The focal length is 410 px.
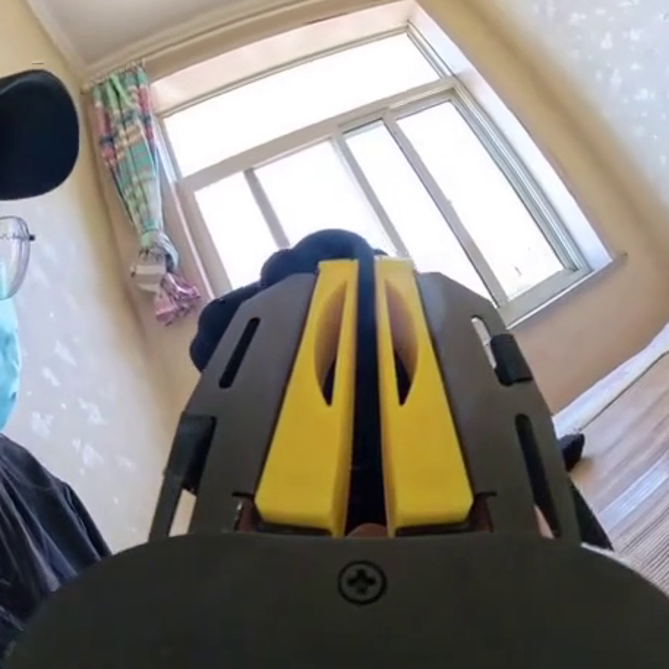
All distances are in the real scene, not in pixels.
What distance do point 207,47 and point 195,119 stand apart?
47.5 centimetres

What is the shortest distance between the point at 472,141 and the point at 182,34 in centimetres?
202.9

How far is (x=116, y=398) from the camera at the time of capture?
1.481m

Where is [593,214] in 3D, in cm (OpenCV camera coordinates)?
(141.9, -61.6, 189.2)

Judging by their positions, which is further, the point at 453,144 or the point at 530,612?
the point at 453,144

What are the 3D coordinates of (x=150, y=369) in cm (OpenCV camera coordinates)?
(-86.6, 18.3, 184.2)

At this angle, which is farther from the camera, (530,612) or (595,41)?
(595,41)

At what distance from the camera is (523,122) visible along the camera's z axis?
198.7 cm

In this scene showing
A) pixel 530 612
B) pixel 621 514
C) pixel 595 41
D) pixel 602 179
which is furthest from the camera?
pixel 602 179

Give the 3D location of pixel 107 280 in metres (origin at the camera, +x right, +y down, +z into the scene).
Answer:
(-1.059, -0.220, 1.745)

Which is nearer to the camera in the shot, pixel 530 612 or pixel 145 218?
pixel 530 612

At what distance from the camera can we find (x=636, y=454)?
2.622ft

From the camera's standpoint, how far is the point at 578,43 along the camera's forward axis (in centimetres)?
154.6

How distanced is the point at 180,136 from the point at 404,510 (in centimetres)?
279.4

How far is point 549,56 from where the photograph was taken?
1.790 metres

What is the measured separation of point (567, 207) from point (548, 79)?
803 millimetres

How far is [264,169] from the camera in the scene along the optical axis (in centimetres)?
228.6

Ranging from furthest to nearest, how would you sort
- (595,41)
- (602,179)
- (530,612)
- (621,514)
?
1. (602,179)
2. (595,41)
3. (621,514)
4. (530,612)

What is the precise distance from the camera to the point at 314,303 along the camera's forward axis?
3.88 inches

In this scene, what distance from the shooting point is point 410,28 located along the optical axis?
2.348 m

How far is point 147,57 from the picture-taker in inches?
82.63

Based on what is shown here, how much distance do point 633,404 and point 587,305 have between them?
0.969 m

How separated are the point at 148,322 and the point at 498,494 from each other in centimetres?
208.9
